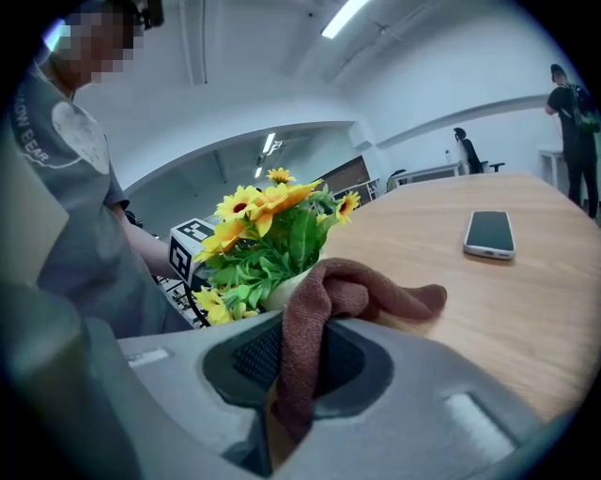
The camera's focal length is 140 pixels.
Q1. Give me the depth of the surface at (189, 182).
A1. 4.01 m

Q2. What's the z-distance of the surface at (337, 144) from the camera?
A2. 3.37 m

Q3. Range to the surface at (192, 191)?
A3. 4.44 m

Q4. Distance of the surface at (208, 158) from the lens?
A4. 3.68 m

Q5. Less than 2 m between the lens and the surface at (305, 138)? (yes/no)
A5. no

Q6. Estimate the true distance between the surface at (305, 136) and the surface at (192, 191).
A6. 4.60 m

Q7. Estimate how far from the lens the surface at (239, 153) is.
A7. 4.08 m

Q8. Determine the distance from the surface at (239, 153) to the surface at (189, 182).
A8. 2.11 m

